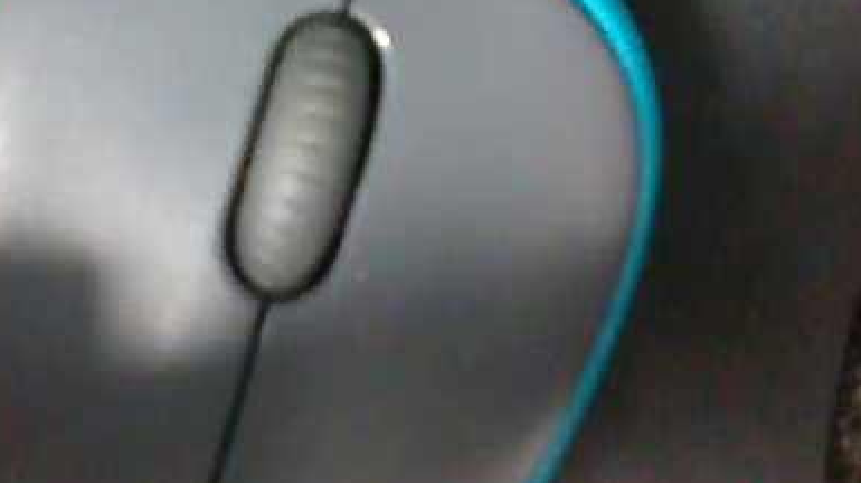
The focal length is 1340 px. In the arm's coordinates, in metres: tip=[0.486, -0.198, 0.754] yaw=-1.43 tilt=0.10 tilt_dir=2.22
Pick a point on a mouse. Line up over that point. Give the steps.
Mouse: pixel (273, 200)
Where the gripper would land: (308, 404)
Gap right in the image ~ -0.002 m
Gap up in the image ~ 0.029 m
Image right, in the arm's axes = (cos(yaw), sin(yaw)) = (cos(-1.43), sin(-1.43)) = (0.140, -0.990)
Image up, in the arm's axes = (-sin(yaw), cos(yaw)) = (0.990, 0.140)
Move = gap right * image right + gap up * image up = -0.002 * (0.140, -0.990) + 0.029 * (0.990, 0.140) = (0.028, 0.006) m
New position = tip + move = (0.486, -0.198) + (0.028, 0.006) = (0.514, -0.192) m
Length of the move = sqrt(0.028**2 + 0.006**2) = 0.029 m
Lined up before the move (within 0.02 m)? 0.029 >= 0.02, so no
